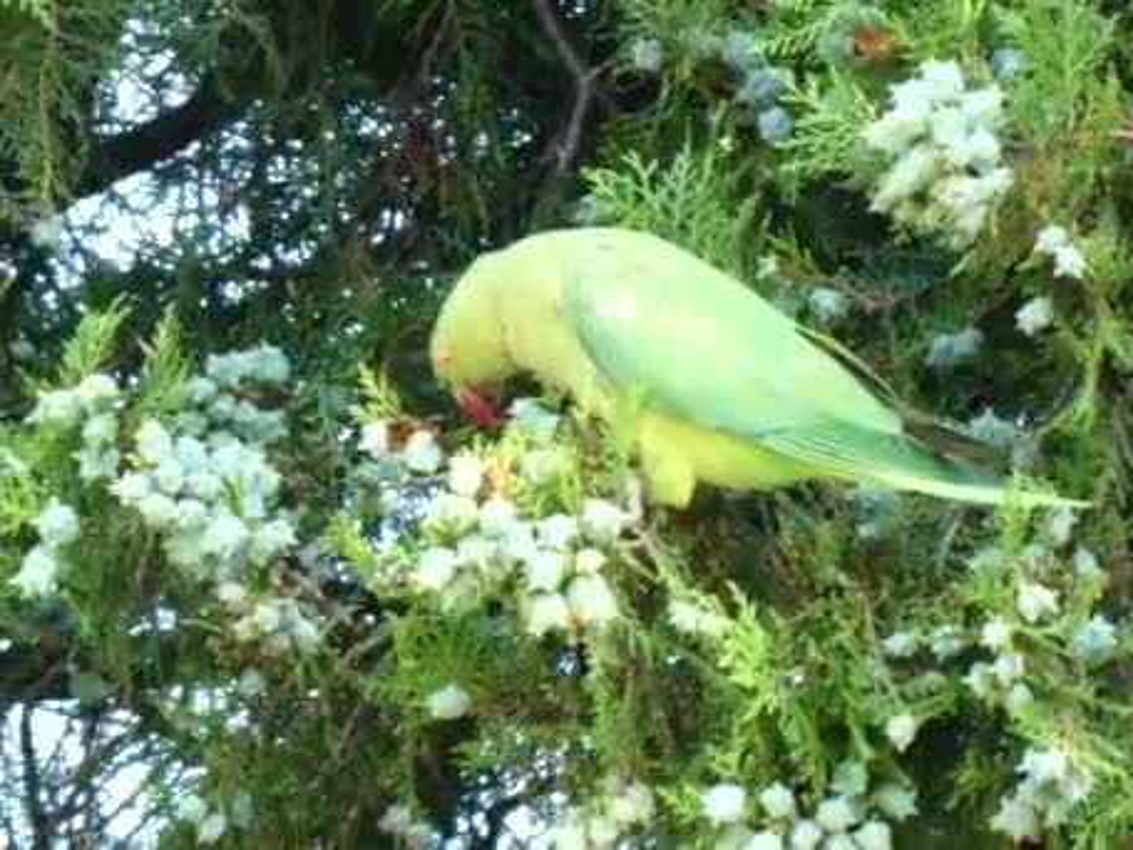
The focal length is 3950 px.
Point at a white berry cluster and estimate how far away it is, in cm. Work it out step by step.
Position in the image: (508, 533)
Edges: (368, 423), (617, 612)
Size in pixels = √((617 - 368)² + (612 - 423)²) = 313 px
True size ≈ 11.6 cm
Distance = focal length × true size / size in pixels = 3950 × 11.6 / 313 = 146.4 cm
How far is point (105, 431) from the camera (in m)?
1.58
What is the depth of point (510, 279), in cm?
161.9
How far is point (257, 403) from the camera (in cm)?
170.1
